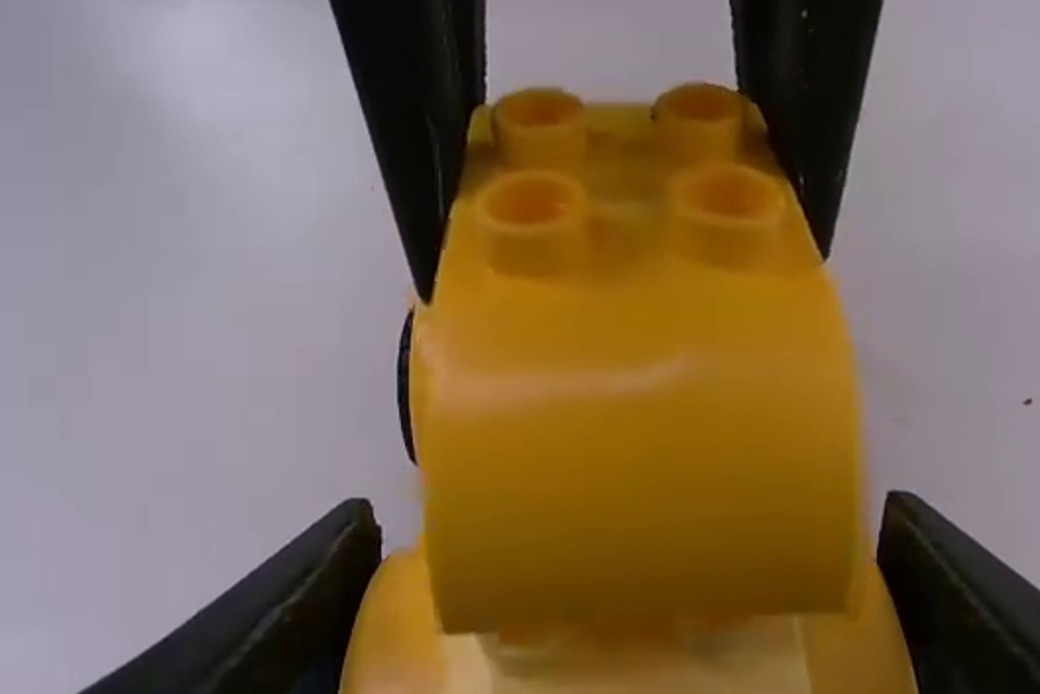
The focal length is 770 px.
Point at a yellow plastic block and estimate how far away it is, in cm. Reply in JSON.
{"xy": [635, 392], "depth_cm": 5.9}
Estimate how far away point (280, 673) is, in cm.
6.8
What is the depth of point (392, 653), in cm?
7.4
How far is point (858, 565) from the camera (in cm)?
6.3
